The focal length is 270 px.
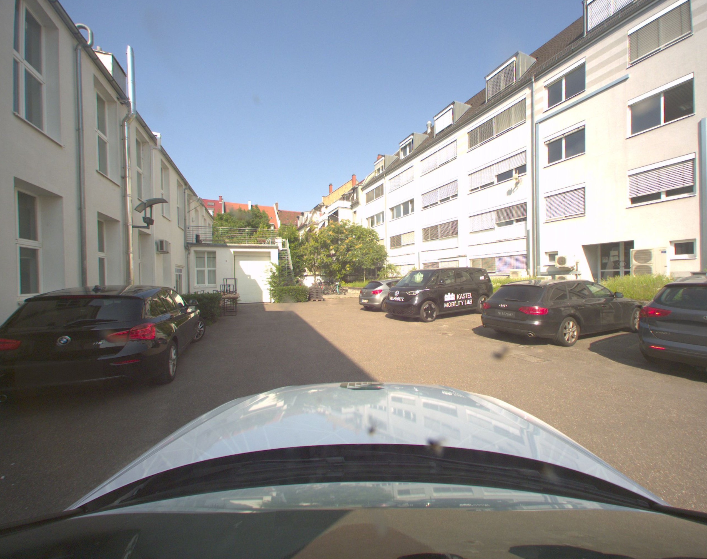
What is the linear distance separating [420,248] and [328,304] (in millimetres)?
11674

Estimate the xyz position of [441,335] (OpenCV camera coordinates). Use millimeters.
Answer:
(2374, 1503, 7211)

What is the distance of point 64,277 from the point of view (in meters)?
6.60

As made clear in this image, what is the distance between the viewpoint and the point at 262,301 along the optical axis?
778 inches

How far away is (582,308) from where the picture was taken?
593cm

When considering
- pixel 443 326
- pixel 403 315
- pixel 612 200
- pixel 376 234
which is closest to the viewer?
pixel 443 326

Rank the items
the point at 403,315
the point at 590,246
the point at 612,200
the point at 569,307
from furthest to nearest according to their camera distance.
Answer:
1. the point at 590,246
2. the point at 612,200
3. the point at 403,315
4. the point at 569,307

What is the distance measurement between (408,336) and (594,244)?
12.6 meters

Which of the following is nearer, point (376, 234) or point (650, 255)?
point (650, 255)

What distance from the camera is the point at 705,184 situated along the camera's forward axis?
9.81 meters

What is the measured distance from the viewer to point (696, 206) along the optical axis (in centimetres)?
1007

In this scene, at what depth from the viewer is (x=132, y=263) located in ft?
31.3

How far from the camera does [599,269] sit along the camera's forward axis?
46.2 ft

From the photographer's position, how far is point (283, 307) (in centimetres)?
1452

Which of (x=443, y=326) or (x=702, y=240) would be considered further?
(x=702, y=240)

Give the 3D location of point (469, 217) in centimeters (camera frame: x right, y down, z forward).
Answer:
(857, -446, 1964)

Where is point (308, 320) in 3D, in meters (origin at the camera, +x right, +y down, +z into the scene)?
(-1.61, 1.47, 9.71)

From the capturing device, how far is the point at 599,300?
6241 millimetres

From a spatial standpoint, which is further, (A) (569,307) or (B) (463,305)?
(B) (463,305)

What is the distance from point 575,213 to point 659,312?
12.4 metres

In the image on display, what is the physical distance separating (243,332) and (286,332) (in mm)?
1175

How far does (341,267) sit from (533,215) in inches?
674

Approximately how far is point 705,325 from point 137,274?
48.5 feet
